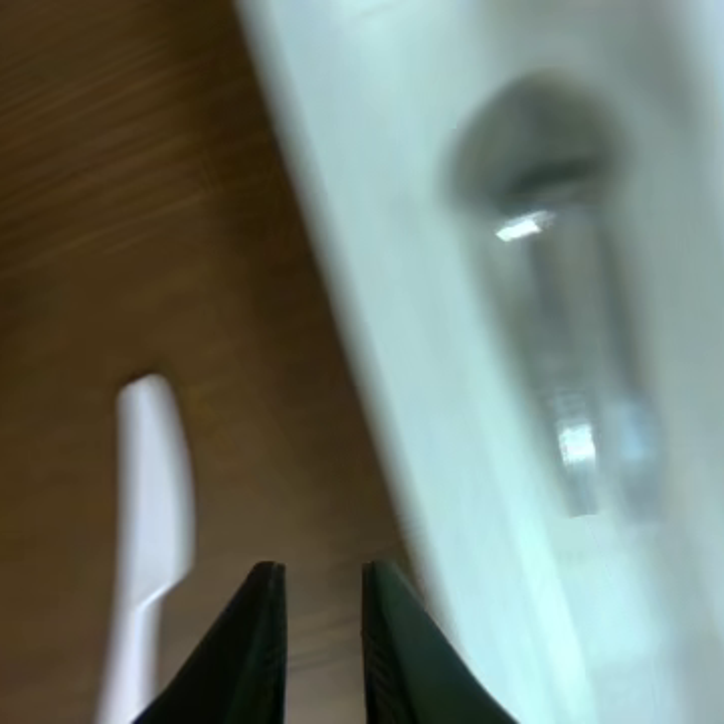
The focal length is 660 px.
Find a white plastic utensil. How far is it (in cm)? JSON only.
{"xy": [155, 493], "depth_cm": 23.3}
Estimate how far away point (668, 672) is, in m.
0.21
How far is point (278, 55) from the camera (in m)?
0.21
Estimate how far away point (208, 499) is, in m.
0.23
